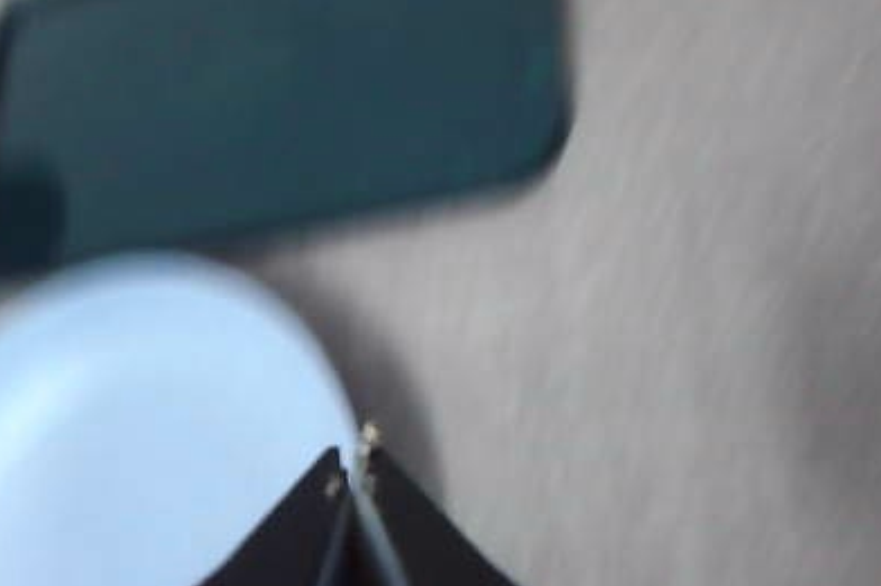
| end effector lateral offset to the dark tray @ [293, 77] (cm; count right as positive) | -2 |
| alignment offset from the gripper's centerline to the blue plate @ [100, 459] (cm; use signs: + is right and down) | -9, 11 |
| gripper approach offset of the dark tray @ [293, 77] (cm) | 26 |
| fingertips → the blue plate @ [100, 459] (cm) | 24 |
